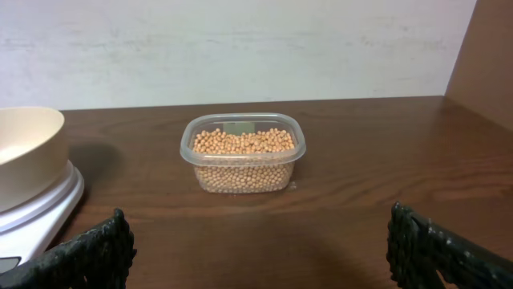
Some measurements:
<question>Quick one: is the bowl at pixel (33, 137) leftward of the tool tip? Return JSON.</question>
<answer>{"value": true}</answer>
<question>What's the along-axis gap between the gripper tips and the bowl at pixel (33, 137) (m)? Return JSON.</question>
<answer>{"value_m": 0.247}</answer>
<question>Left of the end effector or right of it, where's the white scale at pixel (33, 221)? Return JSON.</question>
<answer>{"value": "left"}</answer>
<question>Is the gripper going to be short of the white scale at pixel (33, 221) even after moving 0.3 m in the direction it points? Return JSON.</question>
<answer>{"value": false}</answer>
